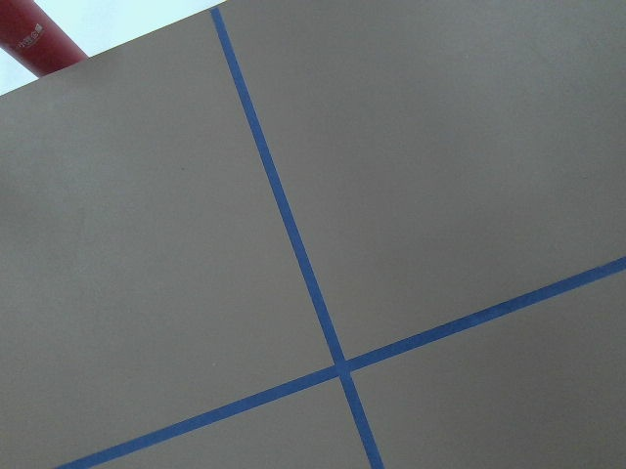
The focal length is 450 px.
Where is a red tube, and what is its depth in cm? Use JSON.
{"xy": [31, 36], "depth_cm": 50.5}
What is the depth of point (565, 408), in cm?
36.2
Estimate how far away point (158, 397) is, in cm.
40.7
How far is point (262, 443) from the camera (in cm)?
38.7
